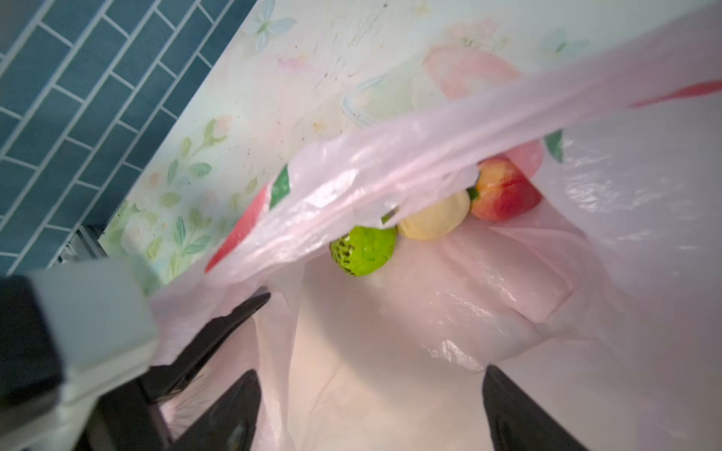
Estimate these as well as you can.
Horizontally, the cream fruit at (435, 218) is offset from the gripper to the right.
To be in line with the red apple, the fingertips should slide 0.131 m right.
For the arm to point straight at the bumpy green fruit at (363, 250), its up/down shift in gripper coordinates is 0.041 m down.
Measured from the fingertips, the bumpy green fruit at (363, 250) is 0.166 m away.
